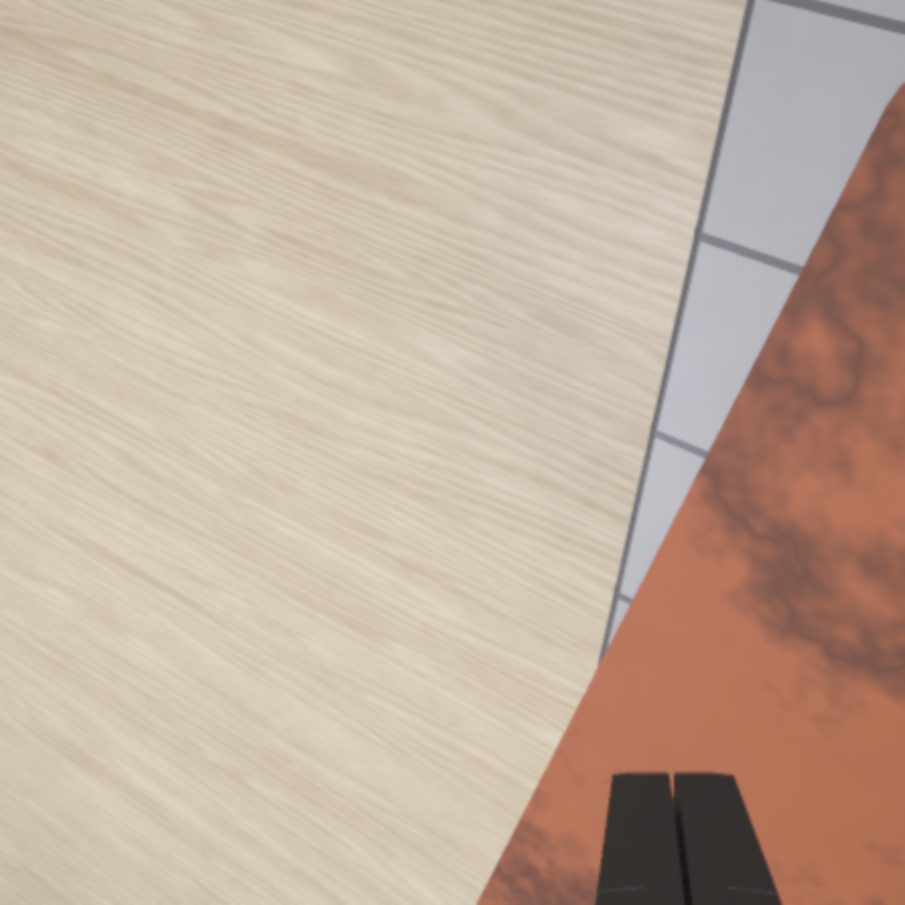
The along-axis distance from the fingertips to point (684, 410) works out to 14.6 cm.
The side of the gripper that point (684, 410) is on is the right.
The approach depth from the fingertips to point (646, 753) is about 14.5 cm.
